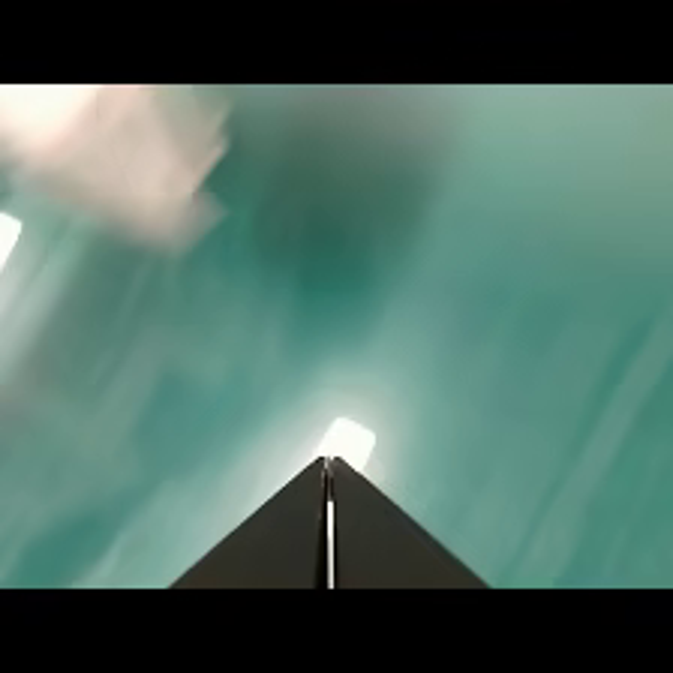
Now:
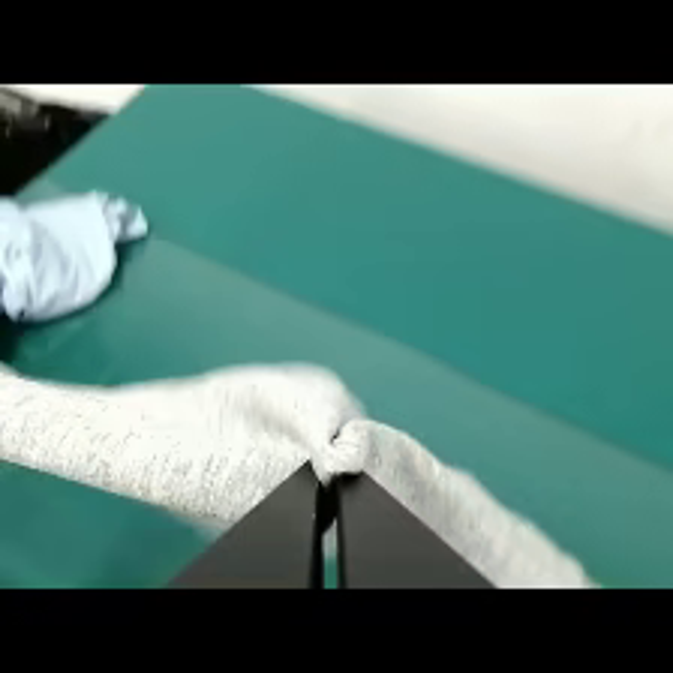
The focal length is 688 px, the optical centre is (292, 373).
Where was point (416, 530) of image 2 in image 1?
on the gripper
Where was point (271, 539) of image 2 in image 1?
on the gripper
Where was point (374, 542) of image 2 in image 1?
on the gripper
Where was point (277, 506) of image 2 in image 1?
on the gripper
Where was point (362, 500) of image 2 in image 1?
on the gripper
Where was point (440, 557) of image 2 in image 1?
on the gripper
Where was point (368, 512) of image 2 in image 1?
on the gripper
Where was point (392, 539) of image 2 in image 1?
on the gripper
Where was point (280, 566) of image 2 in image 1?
on the gripper
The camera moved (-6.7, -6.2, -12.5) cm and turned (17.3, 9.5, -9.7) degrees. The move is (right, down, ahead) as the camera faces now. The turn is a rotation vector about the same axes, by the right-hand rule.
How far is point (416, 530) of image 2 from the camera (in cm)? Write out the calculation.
Match in image 1: it moves with the camera, so can't triangulate
Estimated depth ≈ 12.4 cm
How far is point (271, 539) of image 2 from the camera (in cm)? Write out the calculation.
Match in image 1: it moves with the camera, so can't triangulate
Estimated depth ≈ 12.0 cm
